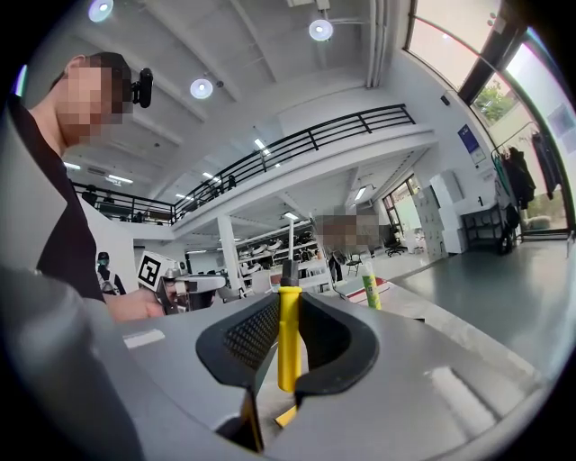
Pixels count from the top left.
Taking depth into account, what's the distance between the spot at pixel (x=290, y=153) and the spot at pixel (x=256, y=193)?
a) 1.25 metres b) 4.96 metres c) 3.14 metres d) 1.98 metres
a
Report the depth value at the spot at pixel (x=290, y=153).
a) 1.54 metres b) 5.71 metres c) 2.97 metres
c
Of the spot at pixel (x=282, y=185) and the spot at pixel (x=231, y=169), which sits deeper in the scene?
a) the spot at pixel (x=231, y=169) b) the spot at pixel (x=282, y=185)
a
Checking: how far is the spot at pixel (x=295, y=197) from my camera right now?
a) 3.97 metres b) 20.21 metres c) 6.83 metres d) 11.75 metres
a
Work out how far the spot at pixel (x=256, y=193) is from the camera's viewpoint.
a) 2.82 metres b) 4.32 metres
a
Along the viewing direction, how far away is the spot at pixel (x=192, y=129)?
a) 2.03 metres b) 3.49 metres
b
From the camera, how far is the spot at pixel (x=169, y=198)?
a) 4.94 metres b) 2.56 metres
a
